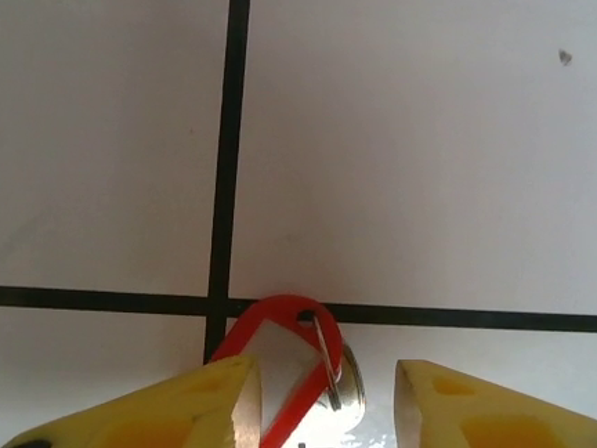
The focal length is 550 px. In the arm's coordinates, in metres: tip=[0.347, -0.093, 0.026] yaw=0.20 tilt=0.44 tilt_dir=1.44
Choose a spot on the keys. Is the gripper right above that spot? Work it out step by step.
Keys: at (281, 383)
Spot straight below the gripper: (315, 352)
Offset right in the image: about -0.007 m
Offset up in the image: about -0.007 m
Image right, in the arm's axes = (cos(yaw), sin(yaw)) = (cos(0.20), sin(0.20)) = (0.980, 0.199)
Image up, in the arm's axes = (-sin(yaw), cos(yaw)) = (-0.199, 0.980)
Move = offset right * image right + offset up * image up = -0.007 * (0.980, 0.199) + (-0.007) * (-0.199, 0.980) = (-0.005, -0.008) m
New position = tip + move = (0.347, -0.093) + (-0.005, -0.008) = (0.342, -0.101) m
Distance to move = sqrt((-0.005)^2 + (-0.008)^2) = 0.009 m
Lined up (within 0.02 m)? 0.009 < 0.02, so yes
